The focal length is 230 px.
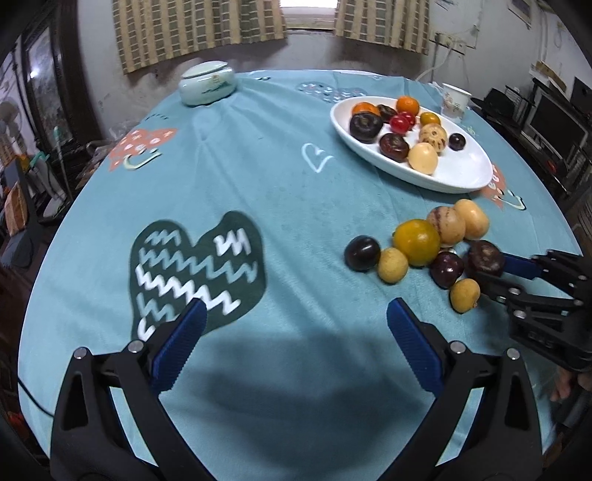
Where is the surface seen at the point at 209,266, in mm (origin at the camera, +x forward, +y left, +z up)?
(179, 72, -27)

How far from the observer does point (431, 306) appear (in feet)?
0.503

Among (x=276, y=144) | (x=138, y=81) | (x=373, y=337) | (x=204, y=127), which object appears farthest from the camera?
(x=138, y=81)

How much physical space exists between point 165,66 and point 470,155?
1333mm

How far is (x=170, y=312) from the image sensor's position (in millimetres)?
150

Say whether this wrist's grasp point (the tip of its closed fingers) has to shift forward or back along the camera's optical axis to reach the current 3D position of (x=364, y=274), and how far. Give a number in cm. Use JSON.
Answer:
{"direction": "forward", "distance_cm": 4.3}

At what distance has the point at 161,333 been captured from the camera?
0.241 feet

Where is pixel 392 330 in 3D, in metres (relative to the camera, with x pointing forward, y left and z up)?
(0.102, -0.050, -0.049)

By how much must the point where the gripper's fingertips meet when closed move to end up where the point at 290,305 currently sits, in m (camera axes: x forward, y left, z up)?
(0.027, 0.004, -0.016)

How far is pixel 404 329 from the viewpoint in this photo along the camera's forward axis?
90 millimetres

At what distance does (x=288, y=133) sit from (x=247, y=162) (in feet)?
0.282

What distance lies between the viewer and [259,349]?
0.454 feet

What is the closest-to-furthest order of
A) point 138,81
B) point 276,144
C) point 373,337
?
point 373,337, point 276,144, point 138,81

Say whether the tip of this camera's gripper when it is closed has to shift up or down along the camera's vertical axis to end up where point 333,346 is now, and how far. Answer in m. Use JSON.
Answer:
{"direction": "down", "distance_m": 0.041}

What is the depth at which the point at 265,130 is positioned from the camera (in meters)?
0.311

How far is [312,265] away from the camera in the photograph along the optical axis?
17.9 cm

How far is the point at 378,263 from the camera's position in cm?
16.7

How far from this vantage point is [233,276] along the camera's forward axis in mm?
173

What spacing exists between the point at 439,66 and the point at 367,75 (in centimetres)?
76.6

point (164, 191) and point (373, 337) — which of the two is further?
point (164, 191)

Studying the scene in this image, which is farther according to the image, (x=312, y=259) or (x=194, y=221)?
(x=194, y=221)

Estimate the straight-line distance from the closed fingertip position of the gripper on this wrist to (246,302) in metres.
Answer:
0.049

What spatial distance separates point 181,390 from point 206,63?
585 millimetres

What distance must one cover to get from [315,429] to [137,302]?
6.61 inches

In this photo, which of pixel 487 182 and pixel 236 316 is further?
pixel 487 182

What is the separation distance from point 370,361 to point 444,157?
11.84 inches

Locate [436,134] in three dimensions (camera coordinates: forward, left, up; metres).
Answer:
(0.256, -0.201, 0.142)
